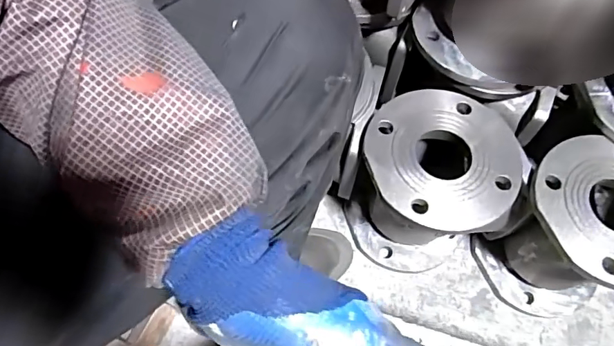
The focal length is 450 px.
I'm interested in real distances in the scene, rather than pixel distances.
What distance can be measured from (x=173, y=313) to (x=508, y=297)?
1.520ft

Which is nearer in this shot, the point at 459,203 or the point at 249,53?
the point at 249,53

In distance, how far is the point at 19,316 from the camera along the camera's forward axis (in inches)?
11.05

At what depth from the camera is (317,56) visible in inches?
11.04

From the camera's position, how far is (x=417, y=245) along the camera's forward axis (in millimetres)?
654

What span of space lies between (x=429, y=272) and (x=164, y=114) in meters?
0.523

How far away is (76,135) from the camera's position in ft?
0.703

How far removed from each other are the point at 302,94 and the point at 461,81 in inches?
13.35

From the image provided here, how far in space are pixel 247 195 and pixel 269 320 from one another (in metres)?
0.058

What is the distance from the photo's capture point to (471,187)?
499 mm

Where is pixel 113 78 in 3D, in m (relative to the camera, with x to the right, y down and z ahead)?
(-0.094, -0.046, 0.222)

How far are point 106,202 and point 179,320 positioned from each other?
1.481ft

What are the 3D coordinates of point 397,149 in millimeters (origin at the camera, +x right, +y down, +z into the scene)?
(102, -26, 515)

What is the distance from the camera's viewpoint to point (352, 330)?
0.210m

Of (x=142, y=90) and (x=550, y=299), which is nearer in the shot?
(x=142, y=90)

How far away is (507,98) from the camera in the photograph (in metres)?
0.590

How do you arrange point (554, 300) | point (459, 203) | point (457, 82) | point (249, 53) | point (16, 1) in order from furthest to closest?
point (554, 300)
point (457, 82)
point (459, 203)
point (249, 53)
point (16, 1)

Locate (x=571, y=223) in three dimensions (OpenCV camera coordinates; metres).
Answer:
(0.285, 0.054, 0.490)

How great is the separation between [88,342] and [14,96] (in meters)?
0.191

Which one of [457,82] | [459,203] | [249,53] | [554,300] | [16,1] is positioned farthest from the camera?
[554,300]

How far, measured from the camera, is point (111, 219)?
0.738 ft

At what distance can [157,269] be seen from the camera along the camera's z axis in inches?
8.49

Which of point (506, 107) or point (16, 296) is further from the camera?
point (506, 107)
